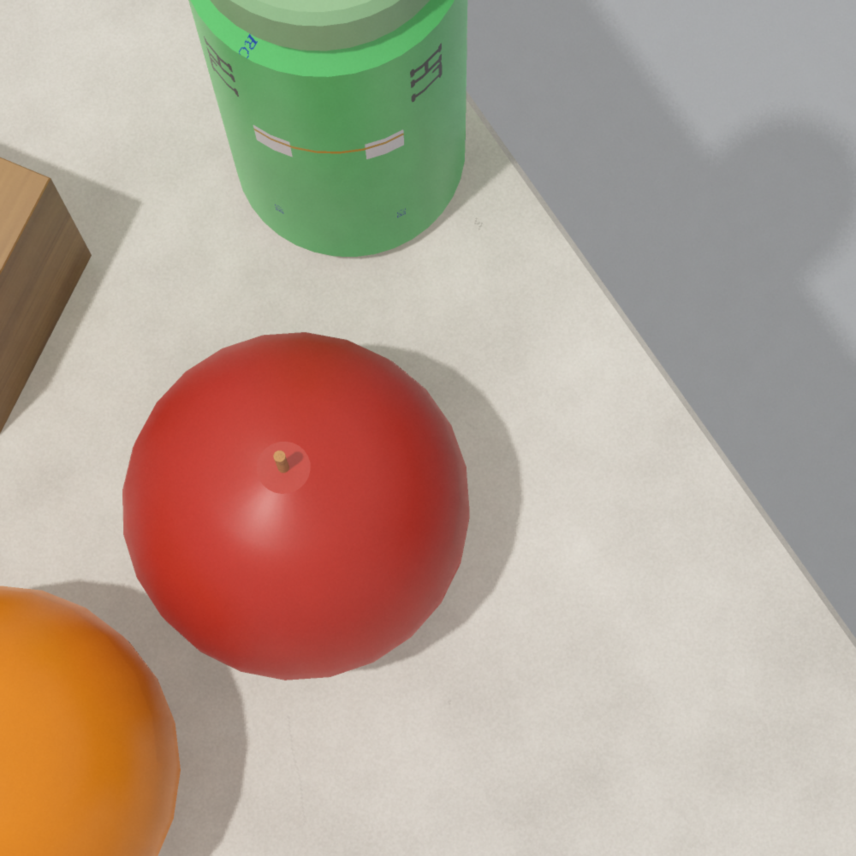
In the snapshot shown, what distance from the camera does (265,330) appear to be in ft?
1.647

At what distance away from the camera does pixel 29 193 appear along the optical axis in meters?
0.455

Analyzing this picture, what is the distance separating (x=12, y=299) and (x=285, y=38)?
0.116m

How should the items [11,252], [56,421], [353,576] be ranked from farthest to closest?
[56,421] > [11,252] > [353,576]

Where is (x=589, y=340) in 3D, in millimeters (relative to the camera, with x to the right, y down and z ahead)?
(42, -23, 500)

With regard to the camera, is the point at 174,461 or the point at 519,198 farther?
the point at 519,198

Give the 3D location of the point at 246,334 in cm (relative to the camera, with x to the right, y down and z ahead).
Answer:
(-4.8, -2.5, 50.2)

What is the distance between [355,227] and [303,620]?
112 mm

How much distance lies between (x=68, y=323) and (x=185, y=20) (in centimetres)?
9.2

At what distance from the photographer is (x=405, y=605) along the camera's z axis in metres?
0.428

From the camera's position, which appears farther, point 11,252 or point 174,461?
point 11,252

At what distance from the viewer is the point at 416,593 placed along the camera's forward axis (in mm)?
429

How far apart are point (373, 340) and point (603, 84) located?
0.735 metres

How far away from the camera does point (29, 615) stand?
0.419 metres

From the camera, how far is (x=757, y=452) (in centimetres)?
113.7

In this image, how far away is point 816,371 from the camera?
3.770 ft

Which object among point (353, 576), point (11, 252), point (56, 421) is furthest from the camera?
point (56, 421)

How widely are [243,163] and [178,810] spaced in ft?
0.526

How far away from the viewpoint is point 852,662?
478 mm

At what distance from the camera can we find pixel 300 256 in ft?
1.664

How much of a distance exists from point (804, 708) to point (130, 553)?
0.171 m

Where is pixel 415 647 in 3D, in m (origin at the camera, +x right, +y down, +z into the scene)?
(-0.003, 0.055, 0.480)

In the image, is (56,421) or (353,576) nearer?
(353,576)
